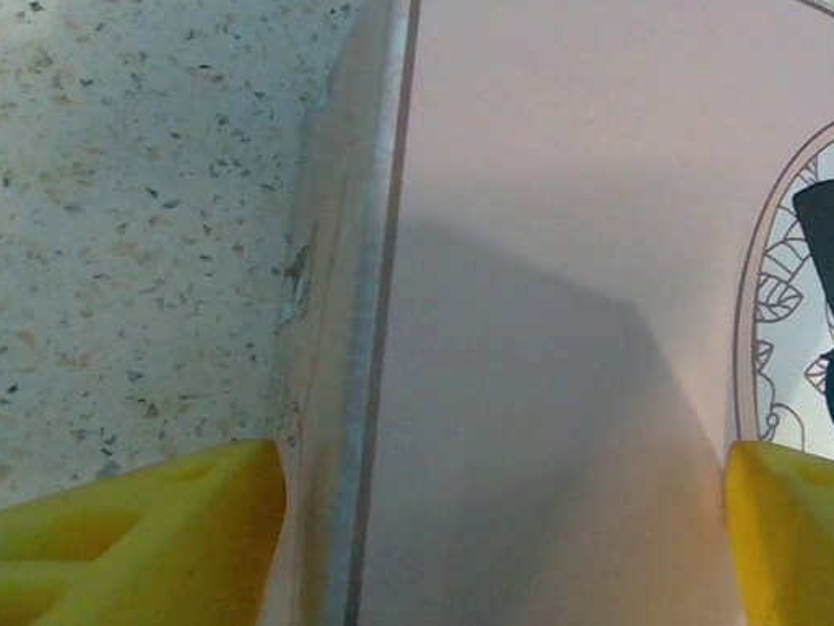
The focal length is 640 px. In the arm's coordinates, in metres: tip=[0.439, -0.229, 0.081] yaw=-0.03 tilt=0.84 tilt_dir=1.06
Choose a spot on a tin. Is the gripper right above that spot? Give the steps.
Tin: at (587, 278)
Going straight down, the gripper lands at: (497, 477)
Gap right in the image ≈ 0.007 m
Gap up in the image ≈ 0.027 m
Image right, in the arm's axes = (cos(yaw), sin(yaw)) = (cos(-0.03), sin(-0.03)) = (1.000, -0.030)
Image up, in the arm's axes = (-sin(yaw), cos(yaw)) = (0.030, 1.000)
Move = gap right × image right + gap up × image up = 0.007 × (1.000, -0.030) + 0.027 × (0.030, 1.000) = (0.008, 0.027) m
Target = tip + move = (0.439, -0.229) + (0.008, 0.027) = (0.447, -0.202) m
Distance to move = √(0.008² + 0.027²) = 0.028 m
Lined up (within 0.02 m)? 0.028 ≥ 0.02, so no
